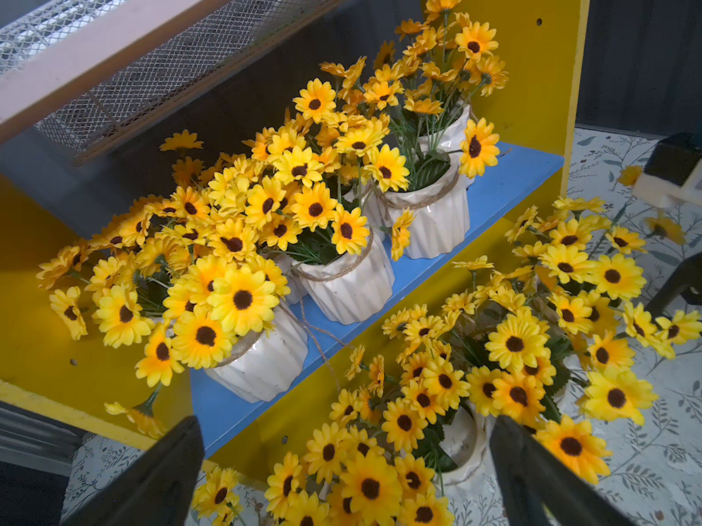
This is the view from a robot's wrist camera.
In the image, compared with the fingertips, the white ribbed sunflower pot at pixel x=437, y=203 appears higher.
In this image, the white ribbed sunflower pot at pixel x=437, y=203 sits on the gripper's right.
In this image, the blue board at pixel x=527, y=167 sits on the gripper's right.
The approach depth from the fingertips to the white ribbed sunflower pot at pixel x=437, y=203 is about 20cm.
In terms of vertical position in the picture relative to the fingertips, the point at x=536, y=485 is further down.
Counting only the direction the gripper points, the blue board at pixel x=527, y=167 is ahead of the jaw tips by 29cm.
